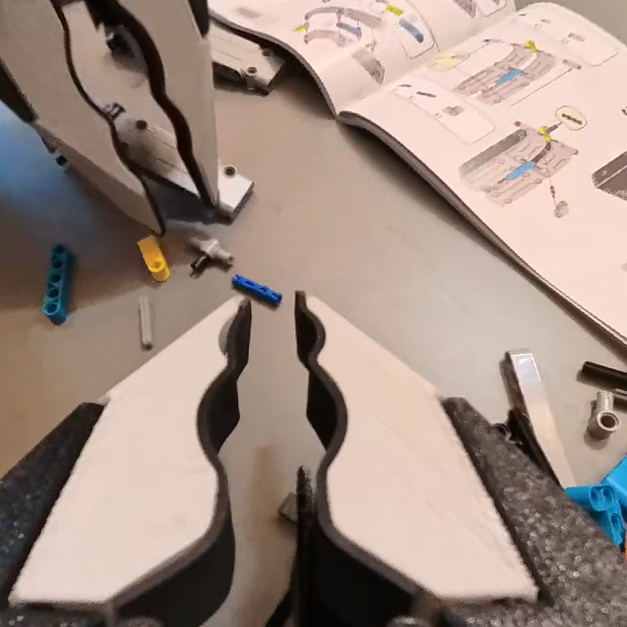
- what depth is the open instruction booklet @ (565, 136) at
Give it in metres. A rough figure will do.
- 0.25 m
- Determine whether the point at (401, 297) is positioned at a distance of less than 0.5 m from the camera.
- Yes
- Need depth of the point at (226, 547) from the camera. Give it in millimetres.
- 72 mm
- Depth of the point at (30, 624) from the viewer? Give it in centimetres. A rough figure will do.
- 6 cm
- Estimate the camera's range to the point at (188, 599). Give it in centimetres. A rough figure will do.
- 7 cm
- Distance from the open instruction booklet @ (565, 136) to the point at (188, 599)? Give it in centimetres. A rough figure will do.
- 25 cm
